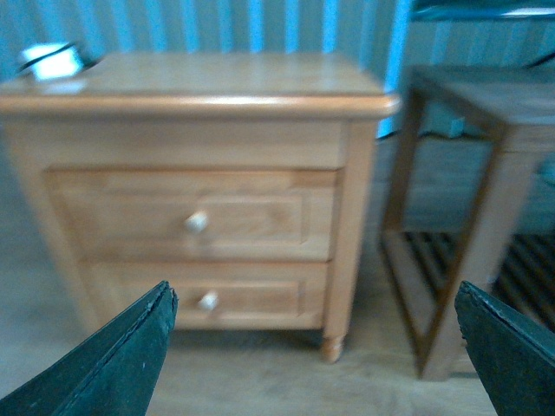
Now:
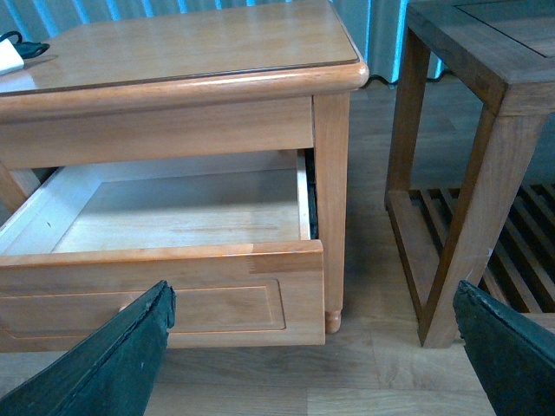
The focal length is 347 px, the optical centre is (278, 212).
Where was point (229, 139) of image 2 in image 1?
[264, 155]
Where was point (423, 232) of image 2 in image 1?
[417, 270]
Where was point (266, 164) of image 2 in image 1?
hidden
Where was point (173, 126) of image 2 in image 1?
[215, 139]
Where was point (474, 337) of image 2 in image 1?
on the gripper
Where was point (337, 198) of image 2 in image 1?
[354, 218]
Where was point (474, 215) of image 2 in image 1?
[477, 241]
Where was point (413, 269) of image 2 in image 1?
[409, 303]
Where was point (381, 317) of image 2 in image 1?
[378, 350]
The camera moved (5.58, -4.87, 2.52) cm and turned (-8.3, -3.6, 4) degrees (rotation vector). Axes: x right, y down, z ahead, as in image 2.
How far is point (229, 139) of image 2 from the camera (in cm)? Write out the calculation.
Match in image 1: (264, 155)
Lens distortion: small
Corrected for the turn = (264, 155) rotated by (8.3, 3.6, -4) degrees = (280, 102)
Parallax in x = 280 − 229 = 51 px
Pixels from centre = 280 − 278 = 2 px
Depth = (focal length × move right − pixels from centre × move ahead) / parallax = (347 × 5.58 − 2 × 2.52) / 51 = (1936.26 − 5.04) / 51 = 1931.22 / 51 = 37.9 cm
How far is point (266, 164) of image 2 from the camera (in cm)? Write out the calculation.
Match in image 1: hidden, so can't triangulate
Estimated depth ≈ 55.2 cm
